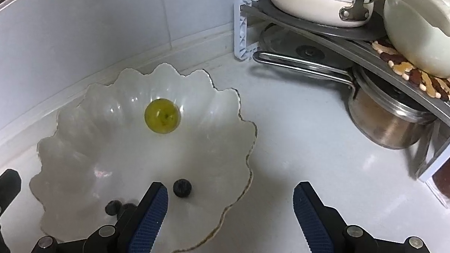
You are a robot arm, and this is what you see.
Prompt: Which side of the bowl at x=103, y=155 do I nudge, left or right, so it ends up closer to the middle of the image?
Response: Left.

Prompt: Suppose a sheet of paper hides the photo's left half. Would most of the bowl at x=103, y=155 be hidden?
Response: Yes.

